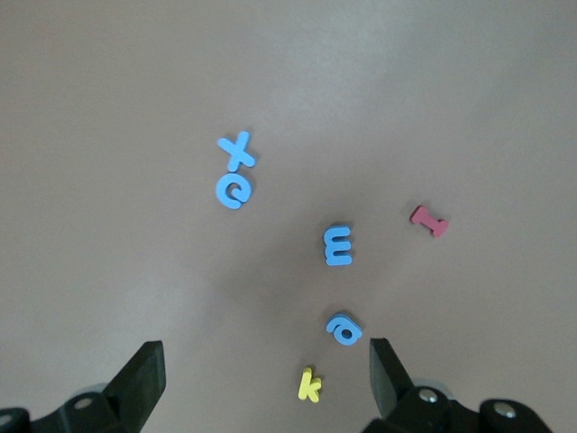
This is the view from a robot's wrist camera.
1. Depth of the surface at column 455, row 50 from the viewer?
The depth is 289 mm.
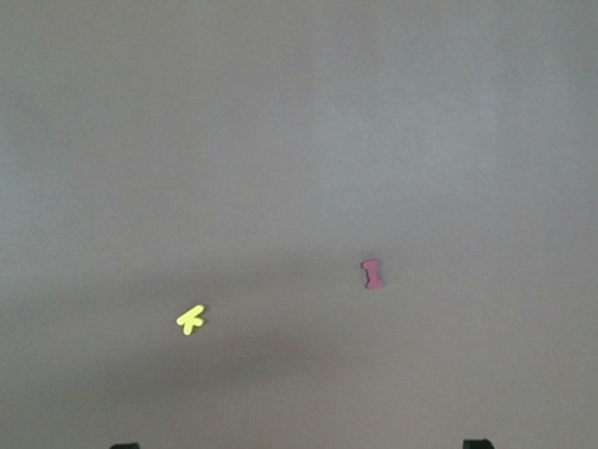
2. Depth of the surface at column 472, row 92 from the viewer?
The depth is 586 mm.
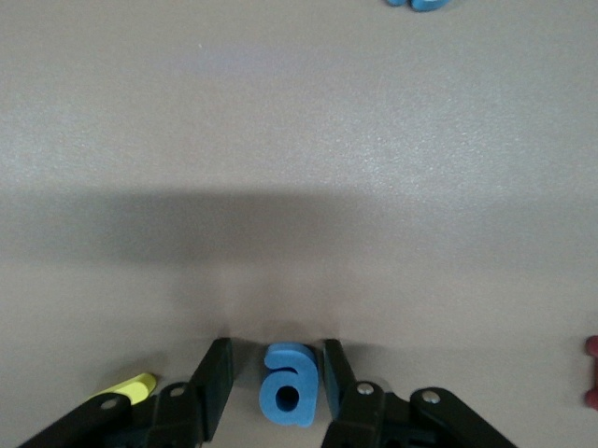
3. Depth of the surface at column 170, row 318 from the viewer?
The depth is 153 mm.
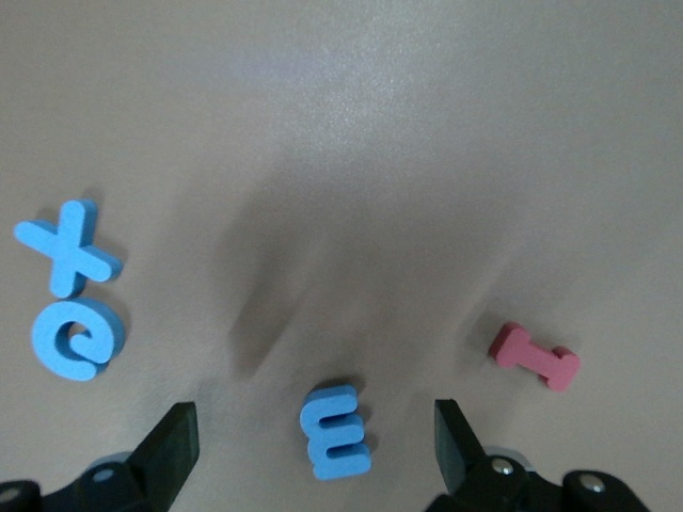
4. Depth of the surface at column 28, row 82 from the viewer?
The depth is 148 mm.
